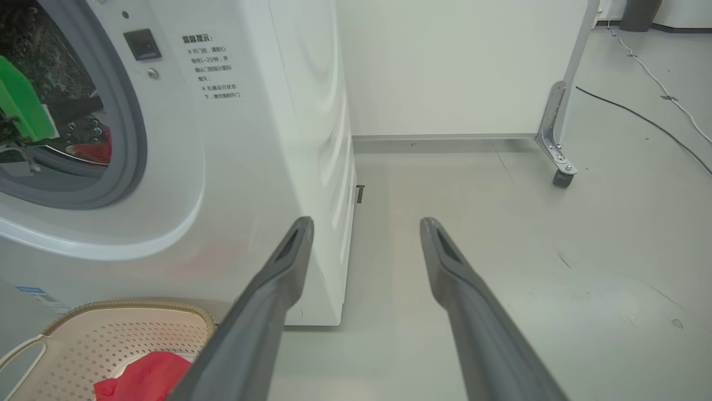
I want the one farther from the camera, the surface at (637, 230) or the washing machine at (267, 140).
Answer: It's the surface at (637, 230).
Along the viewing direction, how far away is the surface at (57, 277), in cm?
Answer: Maybe 41.0 centimeters.
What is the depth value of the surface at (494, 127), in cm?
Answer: The surface at (494, 127) sits about 80.3 centimeters away.
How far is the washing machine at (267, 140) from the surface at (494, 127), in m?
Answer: About 0.778 meters, straight-line.
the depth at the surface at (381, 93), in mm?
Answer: About 756 millimeters from the camera.
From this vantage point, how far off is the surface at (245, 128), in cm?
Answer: It's 22.9 centimeters away.
